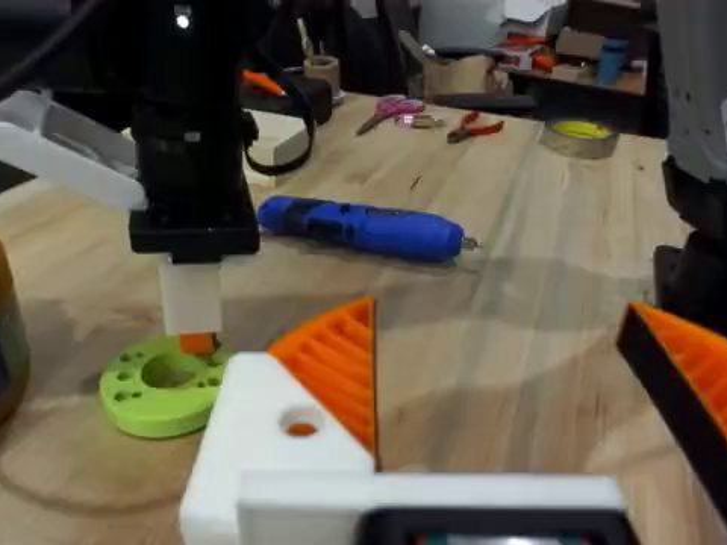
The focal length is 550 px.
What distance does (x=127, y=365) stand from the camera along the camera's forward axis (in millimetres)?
375

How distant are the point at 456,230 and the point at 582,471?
0.242 m

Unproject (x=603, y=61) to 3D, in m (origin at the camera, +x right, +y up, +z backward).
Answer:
(0.778, 0.684, -1.786)

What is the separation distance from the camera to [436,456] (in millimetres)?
343

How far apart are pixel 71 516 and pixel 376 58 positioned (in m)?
1.654

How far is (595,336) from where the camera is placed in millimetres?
448

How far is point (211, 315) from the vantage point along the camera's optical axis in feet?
1.065

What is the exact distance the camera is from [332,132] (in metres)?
0.843

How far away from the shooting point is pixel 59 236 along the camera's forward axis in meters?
0.555

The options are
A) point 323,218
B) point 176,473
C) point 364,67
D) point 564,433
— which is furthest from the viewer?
point 364,67

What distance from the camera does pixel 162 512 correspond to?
1.003ft

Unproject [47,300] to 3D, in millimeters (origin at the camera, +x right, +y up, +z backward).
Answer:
(-266, -24, -467)

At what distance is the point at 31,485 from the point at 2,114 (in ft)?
0.675

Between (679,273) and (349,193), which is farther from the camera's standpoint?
(349,193)

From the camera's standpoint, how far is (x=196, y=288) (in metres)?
0.315

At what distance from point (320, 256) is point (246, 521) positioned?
43.9 cm

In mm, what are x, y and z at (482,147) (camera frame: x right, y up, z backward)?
(175, 184, -811)

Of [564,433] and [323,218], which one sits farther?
[323,218]

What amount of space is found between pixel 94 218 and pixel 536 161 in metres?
0.567

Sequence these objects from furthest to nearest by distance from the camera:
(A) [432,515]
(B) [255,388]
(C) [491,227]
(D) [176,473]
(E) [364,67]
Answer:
(E) [364,67], (C) [491,227], (D) [176,473], (B) [255,388], (A) [432,515]

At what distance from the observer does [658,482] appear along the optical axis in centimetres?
33.3

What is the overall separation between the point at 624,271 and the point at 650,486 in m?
0.254

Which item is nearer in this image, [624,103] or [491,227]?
[491,227]
